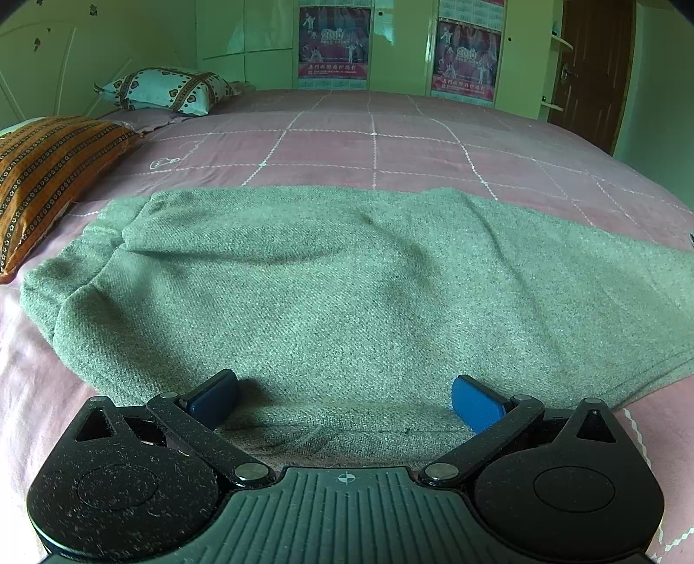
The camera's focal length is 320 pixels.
(1) Judging from the image, how far is the spot at pixel [114, 160] from the spot at pixel [600, 460]? In centimeters, please. A rough figure will do. Answer in JSON.
Solution: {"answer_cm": 65}
(2) What depth does the camera see the spot at pixel [260, 138] at? In centimeters, please. A rough figure will do. Answer in JSON.
Solution: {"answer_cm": 49}
(3) I need the actual distance from the spot at pixel [184, 467] to the spot at pixel [232, 427], not the on-screen one. In centimeters, please. A rough figure will do. Answer in JSON.
Solution: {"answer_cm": 7}
